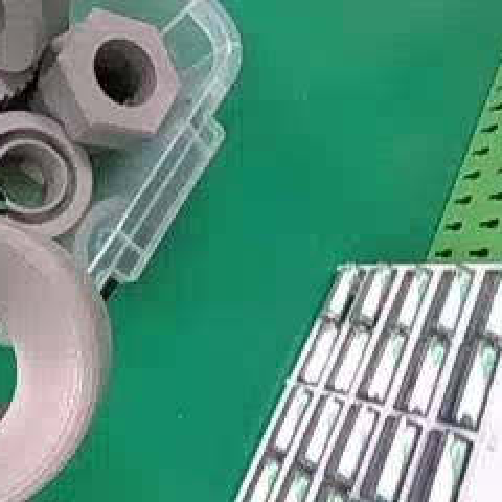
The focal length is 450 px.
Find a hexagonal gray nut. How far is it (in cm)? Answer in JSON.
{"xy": [107, 47], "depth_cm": 34.0}
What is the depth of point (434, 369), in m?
0.406
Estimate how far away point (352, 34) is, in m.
0.616
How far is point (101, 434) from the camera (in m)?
0.423
